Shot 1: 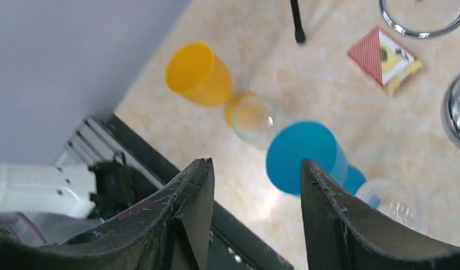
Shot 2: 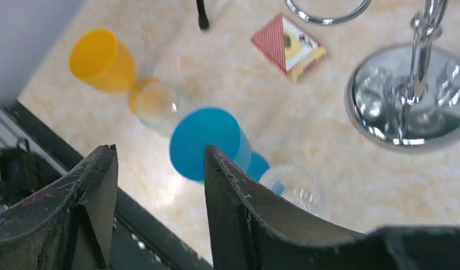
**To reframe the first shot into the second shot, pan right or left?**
right

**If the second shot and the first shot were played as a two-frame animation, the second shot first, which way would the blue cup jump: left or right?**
right

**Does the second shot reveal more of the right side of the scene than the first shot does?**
yes

